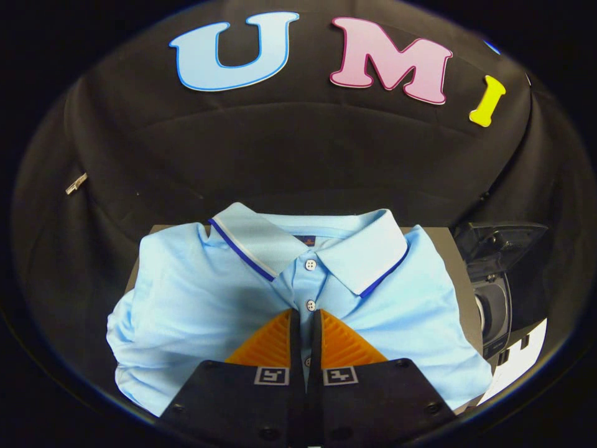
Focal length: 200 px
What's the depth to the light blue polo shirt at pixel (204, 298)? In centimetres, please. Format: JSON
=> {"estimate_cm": 15.6}
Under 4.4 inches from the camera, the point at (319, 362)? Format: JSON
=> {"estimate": true}
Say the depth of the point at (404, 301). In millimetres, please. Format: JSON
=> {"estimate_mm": 142}
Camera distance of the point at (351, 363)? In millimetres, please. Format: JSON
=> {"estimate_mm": 70}
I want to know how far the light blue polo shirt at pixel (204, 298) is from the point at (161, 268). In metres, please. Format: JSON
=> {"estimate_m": 0.062}
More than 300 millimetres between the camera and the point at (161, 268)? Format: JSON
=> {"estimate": false}
